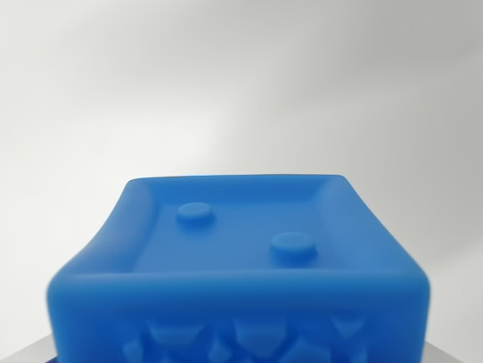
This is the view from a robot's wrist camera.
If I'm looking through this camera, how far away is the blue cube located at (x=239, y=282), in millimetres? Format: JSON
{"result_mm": 68}
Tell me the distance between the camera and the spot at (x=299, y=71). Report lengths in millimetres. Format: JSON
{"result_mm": 248}
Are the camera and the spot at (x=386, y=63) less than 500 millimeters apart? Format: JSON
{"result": true}
